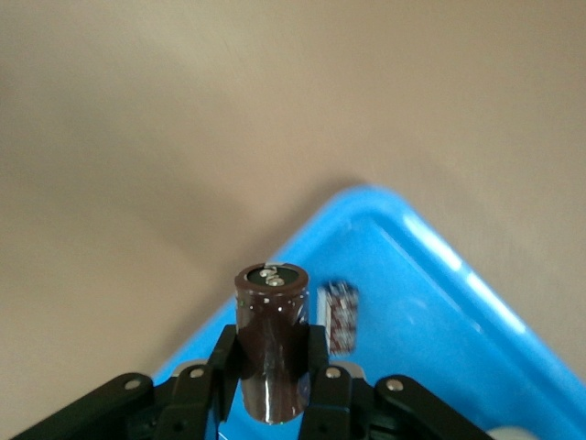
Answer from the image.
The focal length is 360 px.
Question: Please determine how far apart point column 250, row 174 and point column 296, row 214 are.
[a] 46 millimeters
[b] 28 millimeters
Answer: [a] 46 millimeters

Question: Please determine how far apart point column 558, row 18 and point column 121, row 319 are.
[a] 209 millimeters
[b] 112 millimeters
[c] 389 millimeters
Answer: [c] 389 millimeters

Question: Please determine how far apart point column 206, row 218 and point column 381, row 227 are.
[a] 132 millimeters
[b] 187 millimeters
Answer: [a] 132 millimeters

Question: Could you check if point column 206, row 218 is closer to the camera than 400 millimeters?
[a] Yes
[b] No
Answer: [a] Yes

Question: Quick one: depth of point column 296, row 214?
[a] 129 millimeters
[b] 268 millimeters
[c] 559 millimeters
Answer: [b] 268 millimeters

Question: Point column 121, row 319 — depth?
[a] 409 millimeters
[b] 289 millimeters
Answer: [b] 289 millimeters

